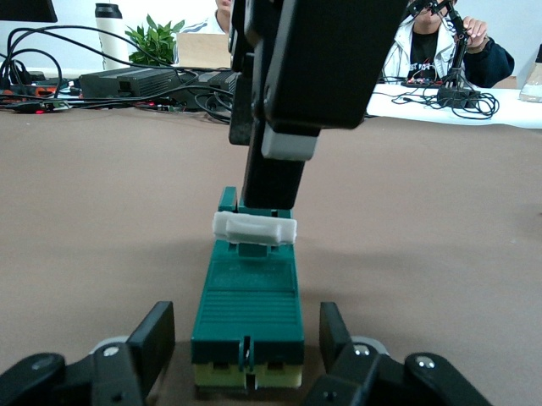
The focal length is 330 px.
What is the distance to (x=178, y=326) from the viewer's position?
0.164m

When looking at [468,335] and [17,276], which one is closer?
[468,335]

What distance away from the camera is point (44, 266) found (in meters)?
0.203

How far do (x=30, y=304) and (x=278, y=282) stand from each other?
13.5 centimetres

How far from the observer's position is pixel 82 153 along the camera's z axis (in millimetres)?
391

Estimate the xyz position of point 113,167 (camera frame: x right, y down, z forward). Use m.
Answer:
(-0.173, -0.043, 0.355)

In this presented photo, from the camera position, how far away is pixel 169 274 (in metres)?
0.199

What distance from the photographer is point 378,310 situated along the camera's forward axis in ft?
0.582

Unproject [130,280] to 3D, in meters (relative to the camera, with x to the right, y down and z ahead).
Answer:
(-0.084, 0.044, 0.193)

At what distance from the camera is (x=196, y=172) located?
0.347m

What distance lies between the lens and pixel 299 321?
0.130 metres

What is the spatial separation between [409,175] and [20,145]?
0.475m

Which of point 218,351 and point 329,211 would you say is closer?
point 218,351

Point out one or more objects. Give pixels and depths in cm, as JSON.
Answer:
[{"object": "switch", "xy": [250, 296], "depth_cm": 14.2}]

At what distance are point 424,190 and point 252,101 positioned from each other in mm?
253

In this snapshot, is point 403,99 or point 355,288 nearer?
point 355,288

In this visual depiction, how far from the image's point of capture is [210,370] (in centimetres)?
12.8

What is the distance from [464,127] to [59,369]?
65.3 cm
